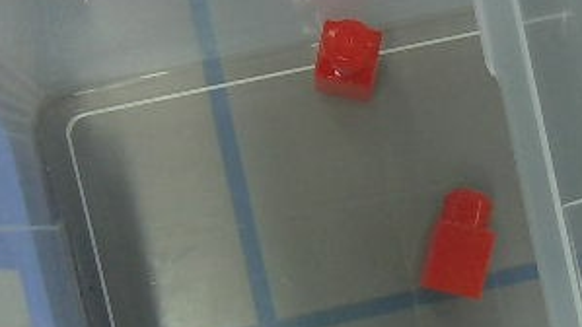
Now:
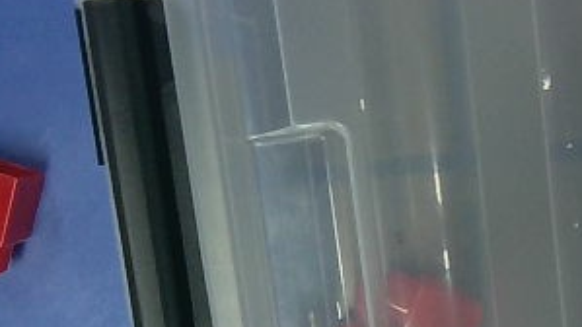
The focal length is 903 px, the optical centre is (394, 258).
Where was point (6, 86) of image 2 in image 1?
out of view
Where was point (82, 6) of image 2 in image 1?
out of view
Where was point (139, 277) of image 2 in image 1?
out of view
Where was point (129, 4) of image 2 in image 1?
out of view
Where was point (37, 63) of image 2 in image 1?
out of view
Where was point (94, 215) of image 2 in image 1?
out of view
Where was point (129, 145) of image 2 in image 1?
out of view
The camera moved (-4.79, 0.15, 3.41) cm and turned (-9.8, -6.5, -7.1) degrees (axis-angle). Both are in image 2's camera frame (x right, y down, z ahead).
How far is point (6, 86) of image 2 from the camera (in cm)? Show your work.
Same point in image 1: out of view, so can't triangulate
Estimated depth: about 46.1 cm
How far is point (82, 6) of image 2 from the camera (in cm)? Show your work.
Same point in image 1: out of view, so can't triangulate
Estimated depth: about 29.1 cm
